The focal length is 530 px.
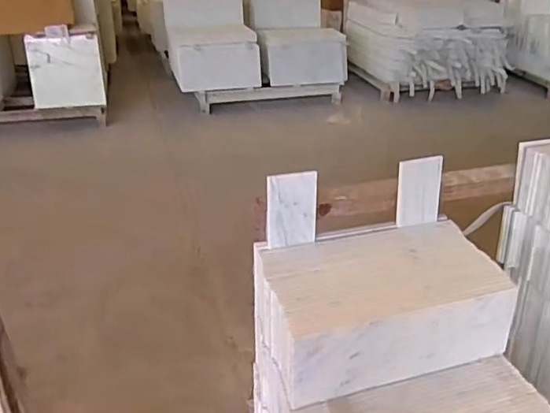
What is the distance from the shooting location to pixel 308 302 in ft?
3.163

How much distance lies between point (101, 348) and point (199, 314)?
1.334 feet

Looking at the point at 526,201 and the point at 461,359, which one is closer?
the point at 461,359

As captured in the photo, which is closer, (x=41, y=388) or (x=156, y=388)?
(x=41, y=388)

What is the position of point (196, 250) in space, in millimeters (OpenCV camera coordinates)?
(-375, 209, 2543)

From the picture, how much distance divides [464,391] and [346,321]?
0.937 feet

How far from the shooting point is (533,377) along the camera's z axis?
4.150 feet

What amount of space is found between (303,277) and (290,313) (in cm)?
12.6

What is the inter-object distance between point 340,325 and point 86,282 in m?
1.639

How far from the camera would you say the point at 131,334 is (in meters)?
2.052

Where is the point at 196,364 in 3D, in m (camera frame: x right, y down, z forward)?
(-0.308, 0.619, 2.090)

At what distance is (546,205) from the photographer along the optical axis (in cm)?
117.2

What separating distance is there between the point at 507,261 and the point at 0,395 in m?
1.120

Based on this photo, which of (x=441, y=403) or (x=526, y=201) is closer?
(x=441, y=403)

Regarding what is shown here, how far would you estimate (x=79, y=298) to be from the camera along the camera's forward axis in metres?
2.133

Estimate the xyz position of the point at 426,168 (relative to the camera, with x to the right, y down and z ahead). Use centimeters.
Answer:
(32.1, -8.0, 111.1)

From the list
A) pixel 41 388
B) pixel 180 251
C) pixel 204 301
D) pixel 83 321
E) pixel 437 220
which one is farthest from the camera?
pixel 180 251

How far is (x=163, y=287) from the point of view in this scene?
2270 mm

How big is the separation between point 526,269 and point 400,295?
450mm

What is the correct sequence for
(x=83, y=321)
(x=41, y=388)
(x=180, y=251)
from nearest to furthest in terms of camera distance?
(x=41, y=388), (x=83, y=321), (x=180, y=251)

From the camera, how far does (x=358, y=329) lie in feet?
3.032

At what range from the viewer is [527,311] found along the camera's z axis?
49.85 inches

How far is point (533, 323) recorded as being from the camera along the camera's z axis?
125.3cm
